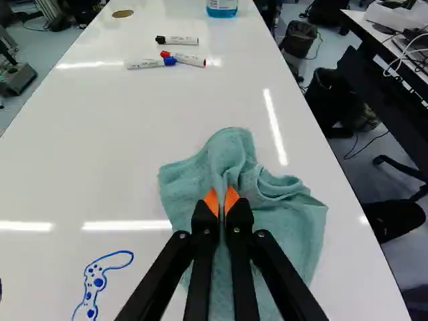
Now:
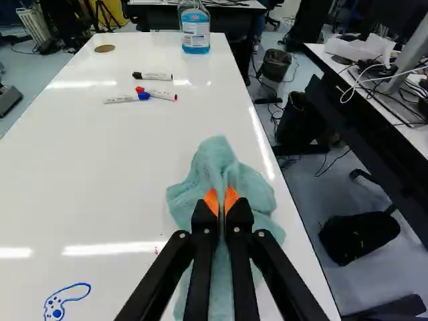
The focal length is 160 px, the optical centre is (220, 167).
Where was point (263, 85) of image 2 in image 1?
hidden
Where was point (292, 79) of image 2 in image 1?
[315, 57]
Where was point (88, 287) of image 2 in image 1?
[131, 255]
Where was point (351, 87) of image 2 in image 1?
[397, 59]
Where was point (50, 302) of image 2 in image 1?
[90, 270]
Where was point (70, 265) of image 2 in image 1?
[109, 232]
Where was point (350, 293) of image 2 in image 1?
hidden
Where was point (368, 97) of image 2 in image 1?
[417, 70]
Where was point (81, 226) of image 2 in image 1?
[118, 193]
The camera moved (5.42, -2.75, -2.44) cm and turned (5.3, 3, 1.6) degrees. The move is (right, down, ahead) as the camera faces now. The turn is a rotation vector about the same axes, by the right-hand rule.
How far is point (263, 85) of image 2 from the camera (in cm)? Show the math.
In image 1: hidden, so can't triangulate
Depth by eye ≈ 178.1 cm
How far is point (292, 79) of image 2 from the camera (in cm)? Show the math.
In image 1: (315, 57)
Lens distortion: small
Without the rotation = (315, 57) rotated by (-5.3, -3, -1.6) degrees = (297, 78)
Parallax in x = 297 − 292 = 5 px, too small to triangulate
Depth by eye ≈ 220.7 cm
